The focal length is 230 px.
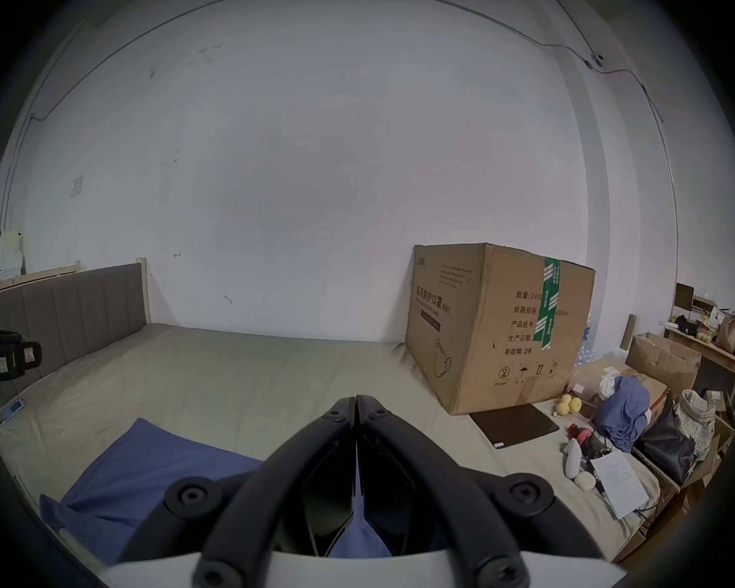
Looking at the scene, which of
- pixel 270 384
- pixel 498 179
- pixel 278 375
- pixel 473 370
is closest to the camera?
pixel 473 370

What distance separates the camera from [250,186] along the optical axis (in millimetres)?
973

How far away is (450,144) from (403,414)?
125.5 cm

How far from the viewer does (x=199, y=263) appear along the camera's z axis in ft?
3.298

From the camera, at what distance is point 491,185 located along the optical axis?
1.100 metres

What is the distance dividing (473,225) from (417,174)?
395mm

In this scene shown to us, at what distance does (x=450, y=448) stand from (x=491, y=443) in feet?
0.400

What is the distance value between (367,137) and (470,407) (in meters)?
1.210

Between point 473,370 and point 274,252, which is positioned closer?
point 473,370

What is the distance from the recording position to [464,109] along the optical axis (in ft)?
3.280

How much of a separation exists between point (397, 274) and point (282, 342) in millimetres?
636

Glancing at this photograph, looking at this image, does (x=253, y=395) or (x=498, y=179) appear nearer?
(x=253, y=395)

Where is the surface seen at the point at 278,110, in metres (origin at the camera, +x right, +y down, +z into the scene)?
(-0.448, -0.945, 0.908)

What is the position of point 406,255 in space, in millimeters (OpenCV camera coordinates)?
(190, -187, 1126)

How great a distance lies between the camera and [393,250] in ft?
3.656

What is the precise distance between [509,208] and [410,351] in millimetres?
971

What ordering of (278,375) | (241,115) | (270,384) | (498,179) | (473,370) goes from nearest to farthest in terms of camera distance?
1. (473,370)
2. (270,384)
3. (278,375)
4. (241,115)
5. (498,179)

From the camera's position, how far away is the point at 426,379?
0.819 meters

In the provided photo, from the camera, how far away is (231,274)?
1.040 m

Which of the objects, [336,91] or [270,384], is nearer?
[270,384]

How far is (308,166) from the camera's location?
0.991 meters

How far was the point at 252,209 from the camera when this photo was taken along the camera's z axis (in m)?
0.997

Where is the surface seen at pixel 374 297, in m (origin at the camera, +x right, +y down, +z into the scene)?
(0.032, 0.018, 1.145)
